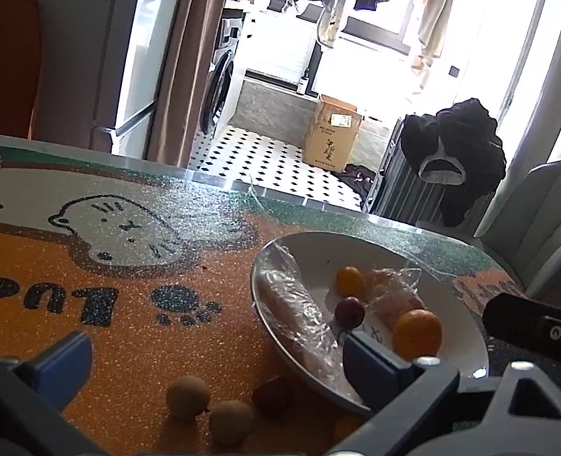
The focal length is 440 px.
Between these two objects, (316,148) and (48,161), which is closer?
(48,161)

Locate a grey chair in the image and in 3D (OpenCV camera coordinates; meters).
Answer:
(558, 217), at (0.933, -0.037, 1.231)

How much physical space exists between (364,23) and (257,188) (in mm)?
2461

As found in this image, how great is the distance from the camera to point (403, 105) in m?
2.716

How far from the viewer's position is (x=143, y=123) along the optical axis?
3.759 ft

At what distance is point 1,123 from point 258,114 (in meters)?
2.330

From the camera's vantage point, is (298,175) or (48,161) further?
(298,175)

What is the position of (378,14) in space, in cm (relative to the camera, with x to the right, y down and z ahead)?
(64.4, -130.7, 242.0)

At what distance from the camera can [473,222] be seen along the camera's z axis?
161.9 cm

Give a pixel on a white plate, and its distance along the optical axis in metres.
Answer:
[319, 258], 0.383 metres

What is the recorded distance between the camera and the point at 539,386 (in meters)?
0.082

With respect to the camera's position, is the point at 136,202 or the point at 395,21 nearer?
the point at 136,202

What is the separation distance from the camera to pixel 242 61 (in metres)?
2.444

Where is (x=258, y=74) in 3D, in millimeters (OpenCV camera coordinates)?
(-131, -1074, 2915)

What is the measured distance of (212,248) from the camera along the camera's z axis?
38.9 cm

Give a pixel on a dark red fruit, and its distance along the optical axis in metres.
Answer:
[349,312], 0.343 metres

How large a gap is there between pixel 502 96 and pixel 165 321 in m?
1.979

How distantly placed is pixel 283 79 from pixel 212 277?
2.816 m

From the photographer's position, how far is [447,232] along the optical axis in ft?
5.018

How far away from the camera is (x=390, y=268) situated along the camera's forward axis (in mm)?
400
